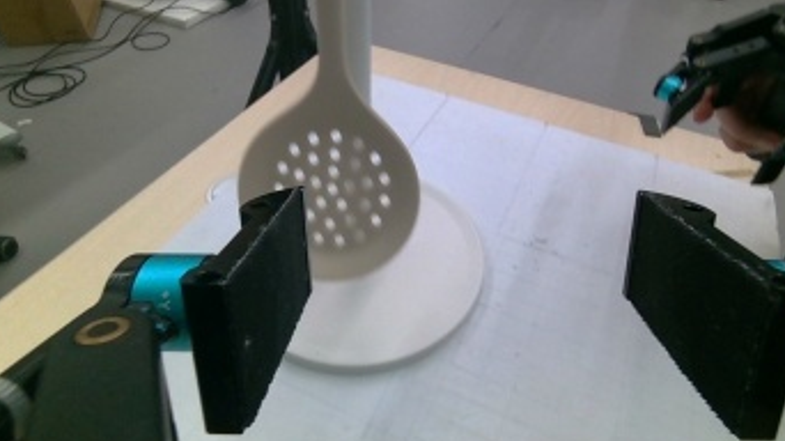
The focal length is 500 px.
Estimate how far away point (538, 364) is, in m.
0.366
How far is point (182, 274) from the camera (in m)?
0.070
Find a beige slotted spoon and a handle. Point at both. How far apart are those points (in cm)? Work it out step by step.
Beige slotted spoon: at (327, 148), depth ≈ 28.3 cm
Handle: at (347, 51), depth ≈ 27.5 cm
Gap across the image ≈ 5.4 cm
Depth gap = 28.3 - 27.5 = 0.8 cm
Straight-line distance = sqrt(gap across the image^2 + depth gap^2) = sqrt(5.4^2 + 0.8^2) = 5.5 cm
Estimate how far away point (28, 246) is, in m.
1.200
